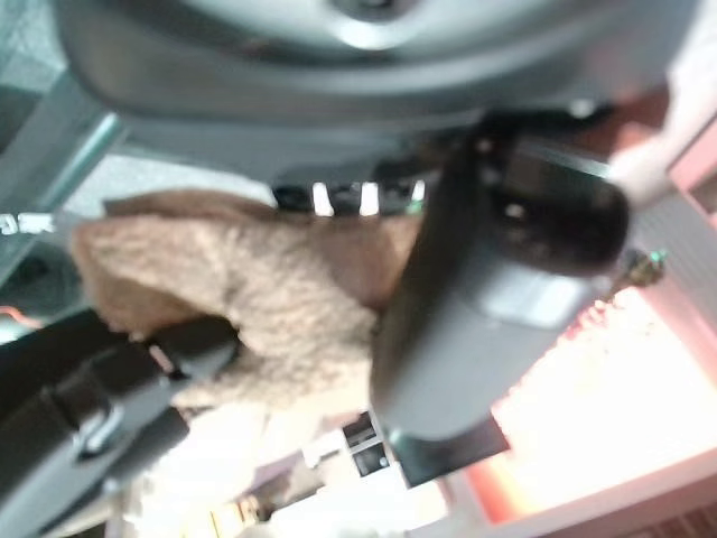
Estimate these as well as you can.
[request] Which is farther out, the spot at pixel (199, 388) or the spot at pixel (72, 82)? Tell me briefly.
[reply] I think the spot at pixel (72, 82).
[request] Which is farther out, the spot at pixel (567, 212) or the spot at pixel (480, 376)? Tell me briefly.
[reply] I think the spot at pixel (480, 376).
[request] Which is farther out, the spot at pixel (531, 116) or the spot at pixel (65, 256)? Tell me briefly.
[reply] I think the spot at pixel (65, 256).
